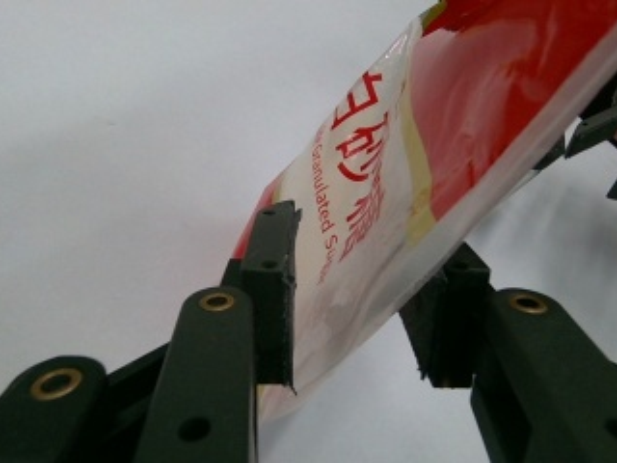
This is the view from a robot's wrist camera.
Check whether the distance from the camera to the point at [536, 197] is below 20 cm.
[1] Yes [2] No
2
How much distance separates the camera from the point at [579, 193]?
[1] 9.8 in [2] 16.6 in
2
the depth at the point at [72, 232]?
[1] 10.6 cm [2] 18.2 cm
2
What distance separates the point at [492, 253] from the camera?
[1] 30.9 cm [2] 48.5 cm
1
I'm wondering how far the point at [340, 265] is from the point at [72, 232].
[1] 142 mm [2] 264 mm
1
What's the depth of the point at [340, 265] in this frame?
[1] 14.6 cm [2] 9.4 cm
2
